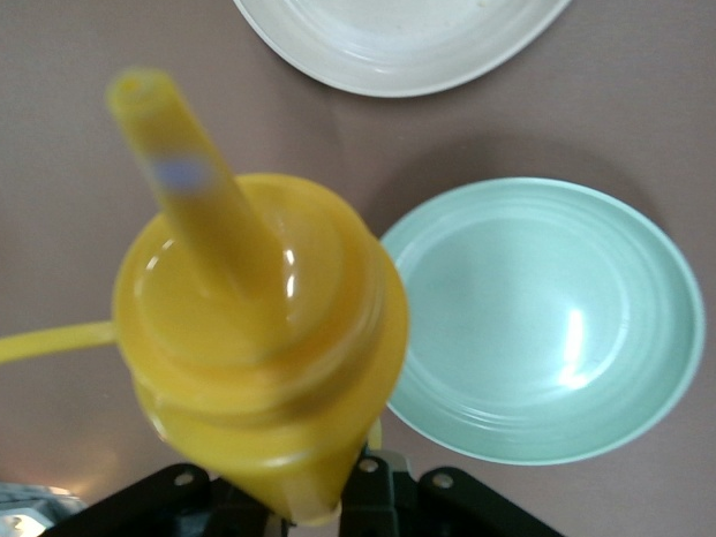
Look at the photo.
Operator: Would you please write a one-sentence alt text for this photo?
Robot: A black gripper holds a yellow squeeze bottle above a plain surface with a pale green plate and a white plate.
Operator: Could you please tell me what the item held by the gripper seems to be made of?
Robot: It seems to be made of smooth, shiny plastic.
Operator: Identify the one closer to the camera: the point at 265,324 or the point at 102,348.
Robot: the point at 265,324
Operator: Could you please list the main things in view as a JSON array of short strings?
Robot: ["yellow squeeze bottle", "light green plate", "white plate", "black gripper", "grey-brown surface", "shiny silvery object"]
